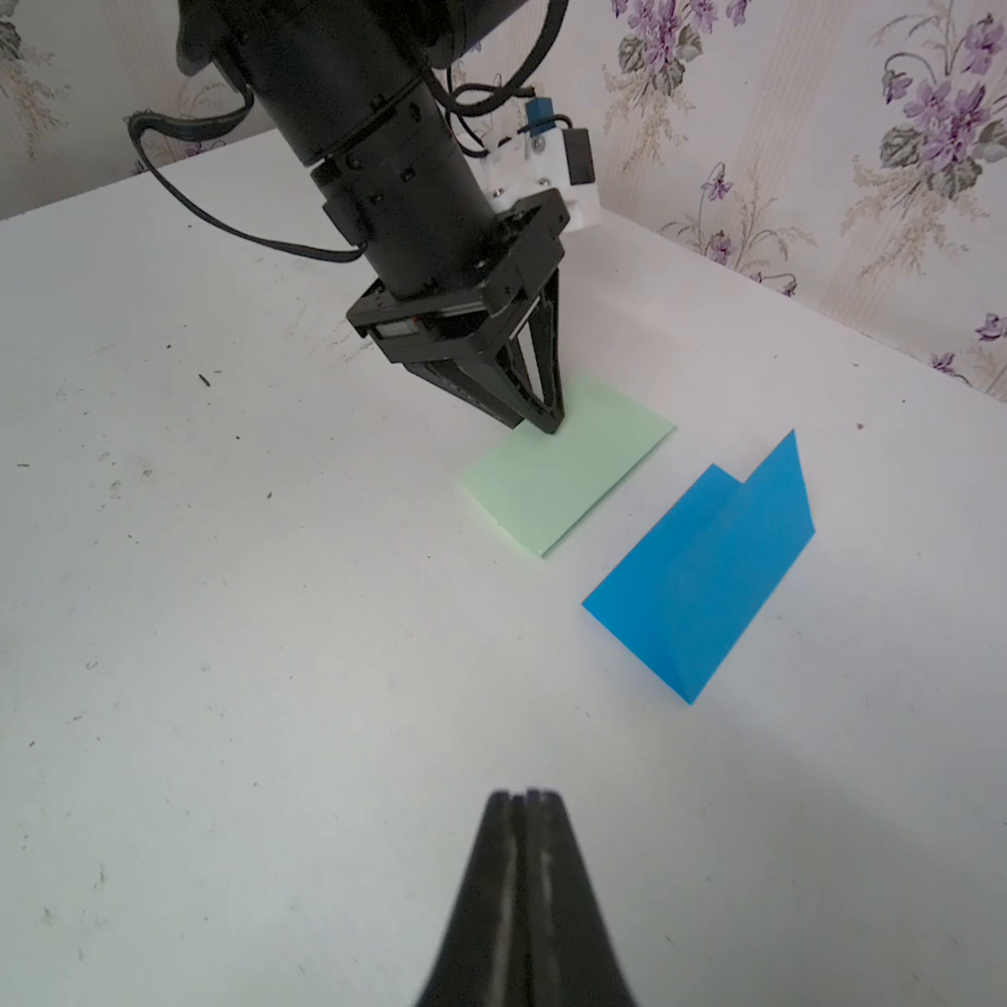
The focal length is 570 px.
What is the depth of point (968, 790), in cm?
22.4
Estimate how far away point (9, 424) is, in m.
0.305
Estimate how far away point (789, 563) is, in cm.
28.1
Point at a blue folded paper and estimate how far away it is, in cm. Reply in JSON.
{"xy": [706, 576], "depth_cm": 24.1}
